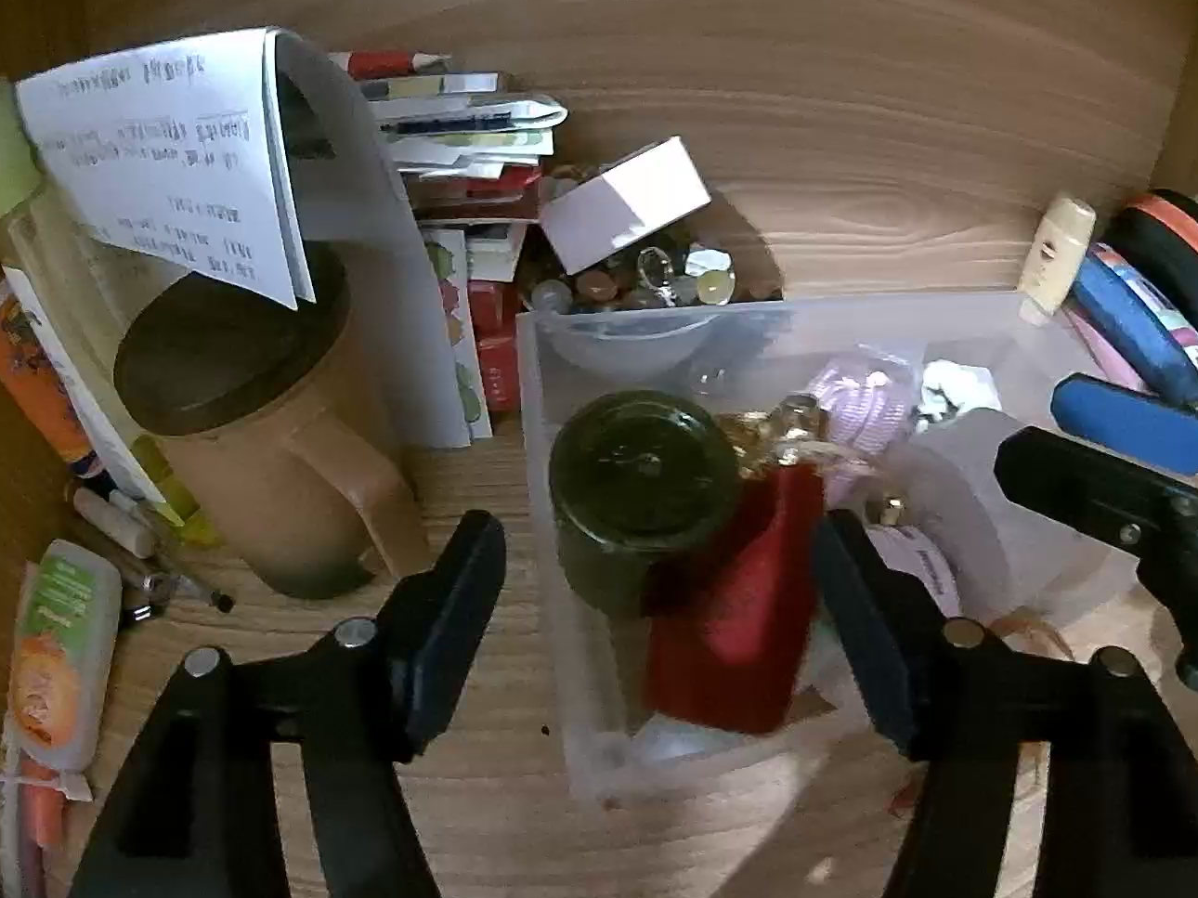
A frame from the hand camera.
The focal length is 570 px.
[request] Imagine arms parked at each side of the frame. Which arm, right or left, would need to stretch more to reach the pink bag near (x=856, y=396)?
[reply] Left.
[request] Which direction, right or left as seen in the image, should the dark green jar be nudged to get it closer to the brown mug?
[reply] Left.
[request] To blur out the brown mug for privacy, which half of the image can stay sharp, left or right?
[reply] Right.
